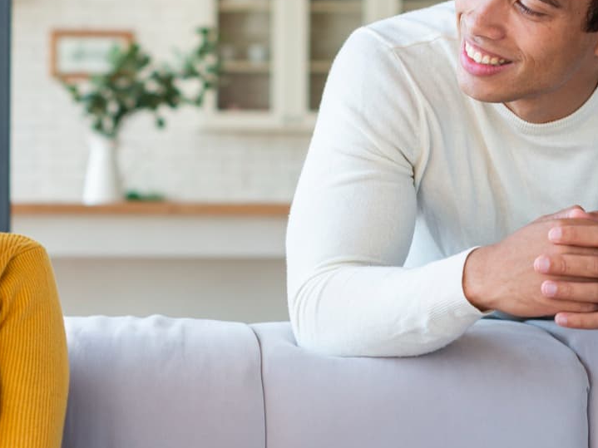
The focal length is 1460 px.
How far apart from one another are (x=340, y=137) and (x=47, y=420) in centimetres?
53

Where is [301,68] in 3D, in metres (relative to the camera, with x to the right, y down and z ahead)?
(0.01, -0.78, 7.49)

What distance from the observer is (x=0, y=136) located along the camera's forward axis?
2.55m

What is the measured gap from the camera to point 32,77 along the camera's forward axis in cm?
753

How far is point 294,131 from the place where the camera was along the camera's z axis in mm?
7566

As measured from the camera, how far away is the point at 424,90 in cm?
182

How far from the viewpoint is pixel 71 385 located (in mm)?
1640

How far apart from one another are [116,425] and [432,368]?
36cm

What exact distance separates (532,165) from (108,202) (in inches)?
156

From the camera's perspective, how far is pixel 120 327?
172cm

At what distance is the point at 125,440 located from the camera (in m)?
1.62

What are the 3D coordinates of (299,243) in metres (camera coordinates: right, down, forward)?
(0.00, 0.02, 1.76)

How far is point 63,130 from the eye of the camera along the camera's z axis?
7.52 m

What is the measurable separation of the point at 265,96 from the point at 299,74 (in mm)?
209

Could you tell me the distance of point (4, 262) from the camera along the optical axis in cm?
156

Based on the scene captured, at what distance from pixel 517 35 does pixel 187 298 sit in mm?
3965

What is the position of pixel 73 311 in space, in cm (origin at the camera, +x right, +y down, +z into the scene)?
(-87, 34, 560)

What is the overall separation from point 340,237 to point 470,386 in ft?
0.75
